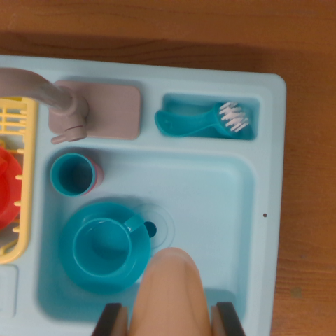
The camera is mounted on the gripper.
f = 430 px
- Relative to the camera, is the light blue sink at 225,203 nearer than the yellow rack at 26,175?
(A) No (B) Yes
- (A)
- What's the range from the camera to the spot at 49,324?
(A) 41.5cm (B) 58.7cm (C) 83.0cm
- (A)
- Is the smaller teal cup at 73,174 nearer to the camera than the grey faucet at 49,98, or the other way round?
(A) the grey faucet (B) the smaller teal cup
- (A)
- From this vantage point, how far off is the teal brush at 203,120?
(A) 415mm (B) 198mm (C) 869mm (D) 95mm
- (A)
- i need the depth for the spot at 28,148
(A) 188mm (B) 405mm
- (B)
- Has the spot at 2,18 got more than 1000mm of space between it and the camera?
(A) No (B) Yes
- (A)
